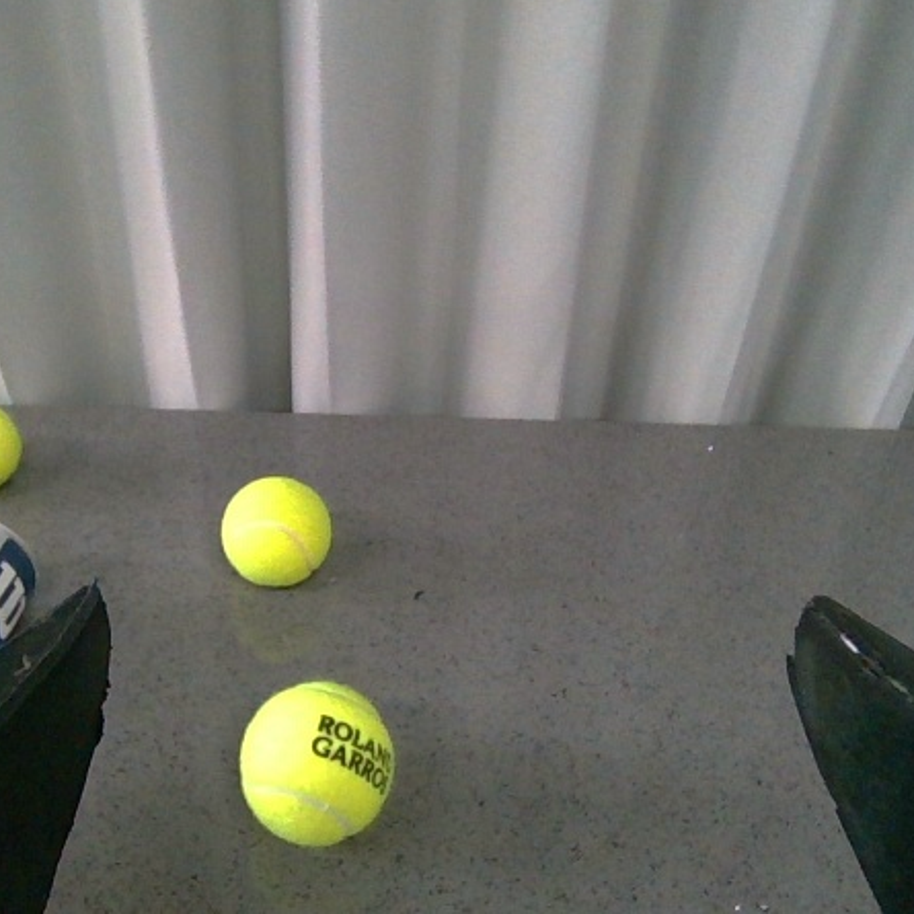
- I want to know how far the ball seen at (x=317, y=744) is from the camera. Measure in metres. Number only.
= 0.337
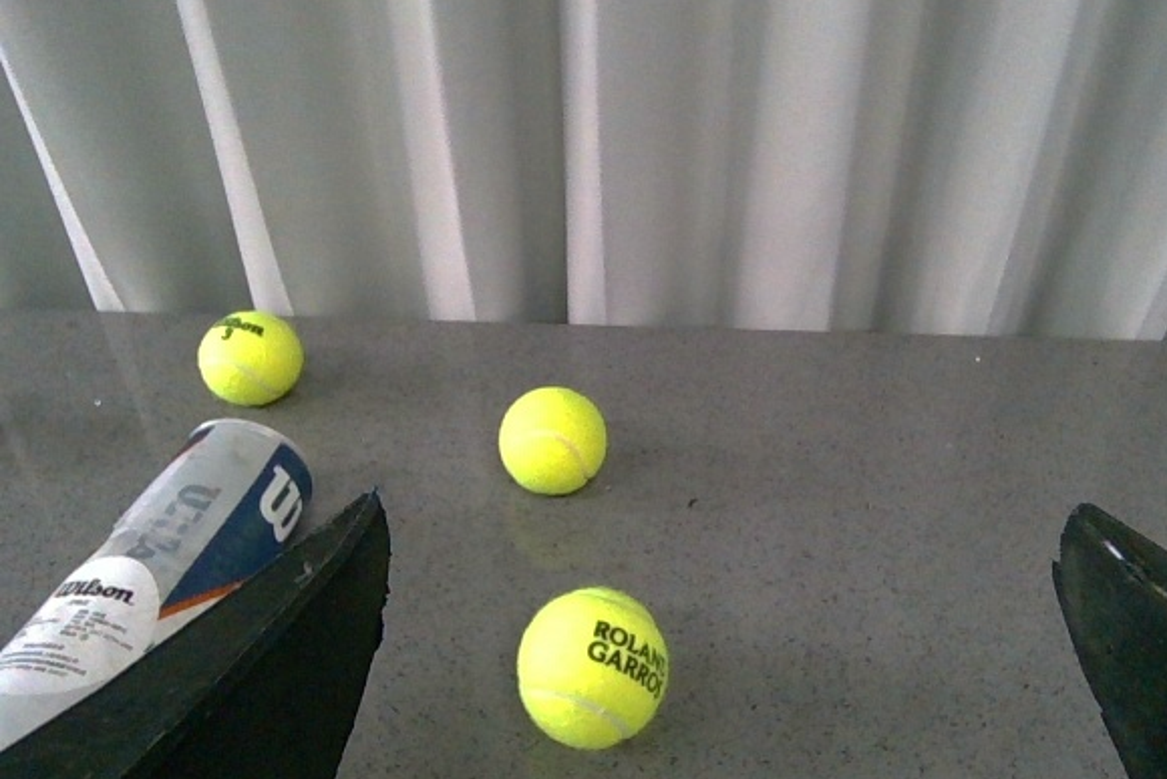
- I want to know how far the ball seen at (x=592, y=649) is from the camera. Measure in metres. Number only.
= 0.337
